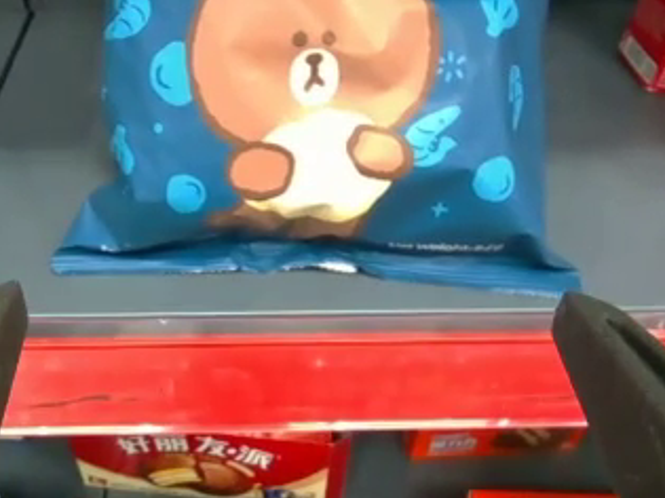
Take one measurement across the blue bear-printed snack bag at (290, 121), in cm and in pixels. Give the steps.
Real size ≈ 16.7 cm
Edges: (110, 121), (541, 121)
Size in pixels = 541 − 110 = 431 px
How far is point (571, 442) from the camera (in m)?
0.683
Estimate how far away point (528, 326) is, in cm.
27.5
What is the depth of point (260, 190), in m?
0.254
